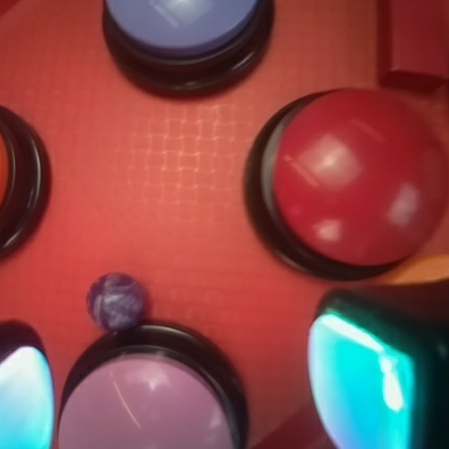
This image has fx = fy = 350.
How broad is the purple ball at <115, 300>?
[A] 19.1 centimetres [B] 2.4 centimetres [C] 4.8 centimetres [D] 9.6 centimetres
B

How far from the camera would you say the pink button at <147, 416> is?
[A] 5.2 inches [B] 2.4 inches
A

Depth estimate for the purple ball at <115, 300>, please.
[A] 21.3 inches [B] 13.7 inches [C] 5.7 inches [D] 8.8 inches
C

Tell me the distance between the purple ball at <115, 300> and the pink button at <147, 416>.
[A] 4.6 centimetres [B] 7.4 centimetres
A

